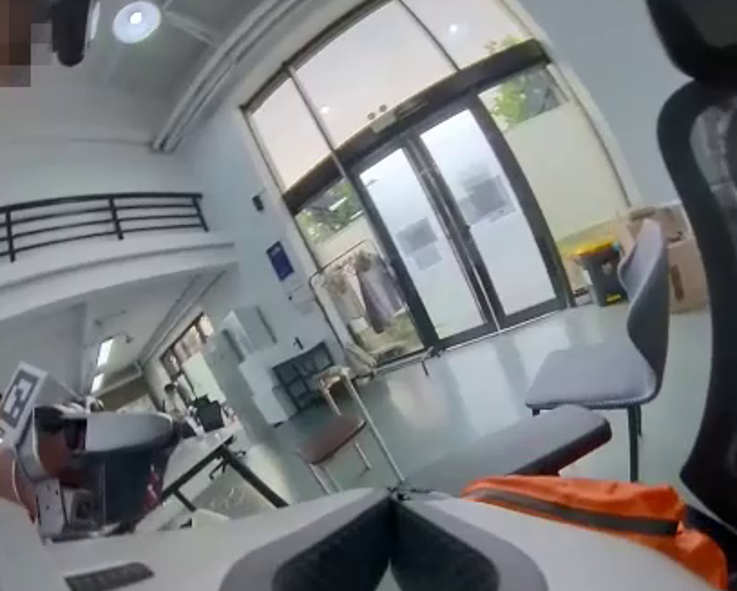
From the look of it, the point at (x=259, y=147) is 348 centimeters from the camera.
The camera sees the point at (x=312, y=334) at a depth of 328 centimeters.
As the crow flies, the point at (x=315, y=145) to the point at (x=312, y=334) is 225 centimeters.
The range from the camera to the point at (x=303, y=231) is 346 centimeters.
